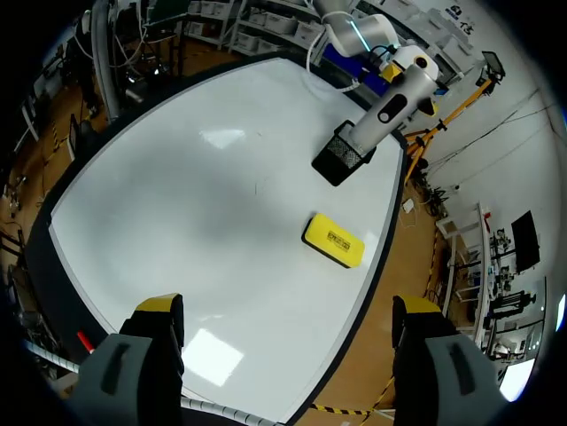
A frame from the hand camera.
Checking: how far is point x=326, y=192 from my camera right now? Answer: About 35.6 centimetres
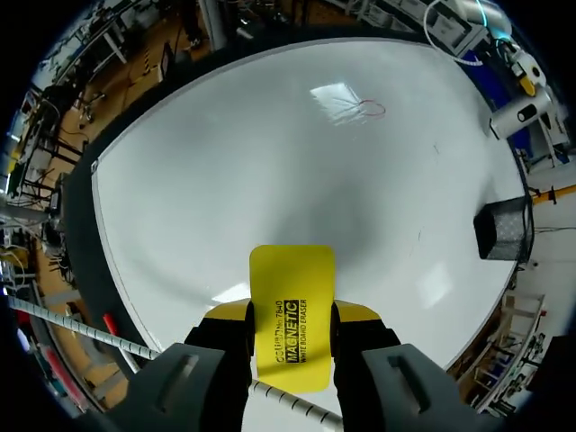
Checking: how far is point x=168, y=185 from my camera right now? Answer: About 16.6 centimetres
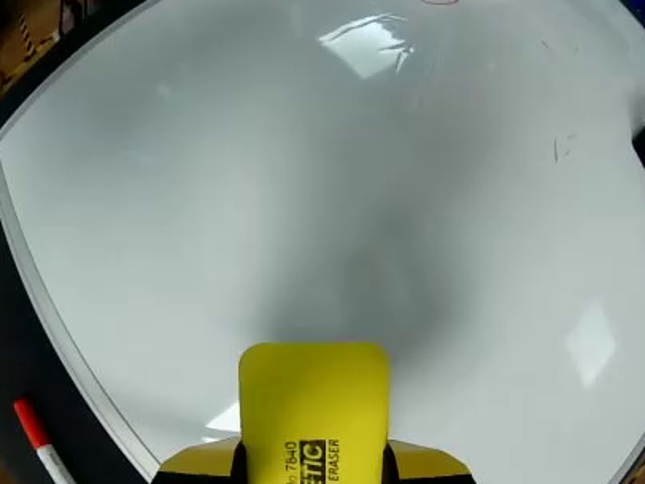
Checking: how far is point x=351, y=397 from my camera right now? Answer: About 9.1 centimetres
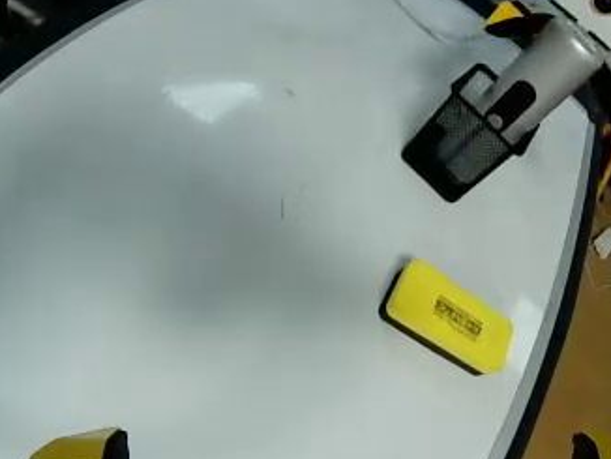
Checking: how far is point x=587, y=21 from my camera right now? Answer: About 25.5 centimetres
